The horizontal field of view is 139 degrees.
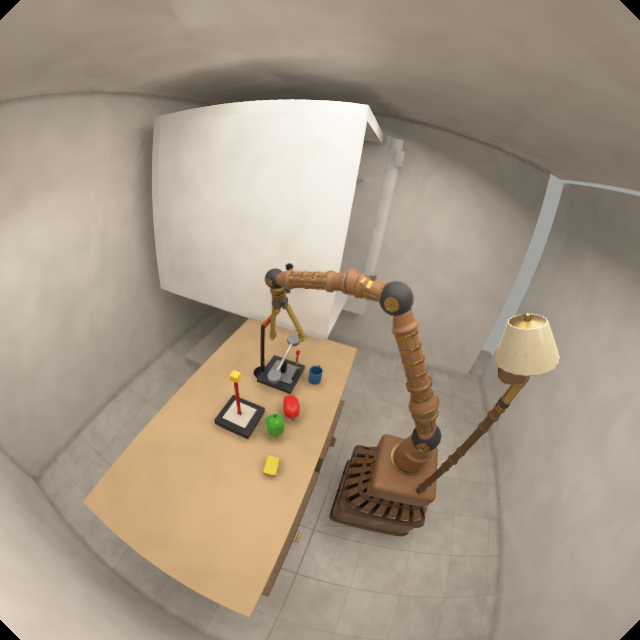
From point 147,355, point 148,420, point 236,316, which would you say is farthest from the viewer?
point 236,316

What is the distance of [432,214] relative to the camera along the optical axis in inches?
86.62

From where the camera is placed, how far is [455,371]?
2.946 meters

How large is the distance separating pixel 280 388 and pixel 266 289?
683 mm

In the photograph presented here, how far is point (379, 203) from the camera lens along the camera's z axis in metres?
2.116

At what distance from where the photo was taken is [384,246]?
8.233 ft

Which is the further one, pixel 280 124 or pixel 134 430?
pixel 134 430

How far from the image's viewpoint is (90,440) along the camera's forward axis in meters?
1.477

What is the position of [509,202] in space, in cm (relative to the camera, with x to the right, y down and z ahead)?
(178.5, -110.7, 186.8)

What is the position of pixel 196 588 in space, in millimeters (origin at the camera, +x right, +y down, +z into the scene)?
(-415, 903, 483)

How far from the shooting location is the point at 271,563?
63.1cm

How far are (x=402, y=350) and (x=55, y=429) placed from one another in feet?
8.554

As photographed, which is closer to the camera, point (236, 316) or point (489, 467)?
point (489, 467)

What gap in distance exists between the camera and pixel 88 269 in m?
1.431

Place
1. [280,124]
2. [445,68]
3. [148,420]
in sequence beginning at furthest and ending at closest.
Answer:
[148,420], [280,124], [445,68]

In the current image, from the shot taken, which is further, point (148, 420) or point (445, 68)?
point (148, 420)

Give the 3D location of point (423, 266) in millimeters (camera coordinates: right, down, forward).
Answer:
(1040, -538, 2480)

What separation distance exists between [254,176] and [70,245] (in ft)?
4.633

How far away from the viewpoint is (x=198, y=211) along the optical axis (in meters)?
1.555

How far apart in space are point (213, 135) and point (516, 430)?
327.7 cm

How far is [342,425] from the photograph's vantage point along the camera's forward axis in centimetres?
218.7

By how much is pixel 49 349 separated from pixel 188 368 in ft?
4.684

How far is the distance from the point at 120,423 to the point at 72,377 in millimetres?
585
